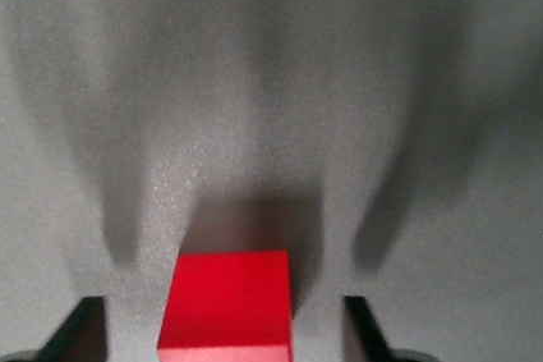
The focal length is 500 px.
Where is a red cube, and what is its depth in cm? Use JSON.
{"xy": [224, 343], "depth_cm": 12.5}
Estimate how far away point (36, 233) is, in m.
0.153
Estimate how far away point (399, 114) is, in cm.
12.6
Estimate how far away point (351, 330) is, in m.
0.135
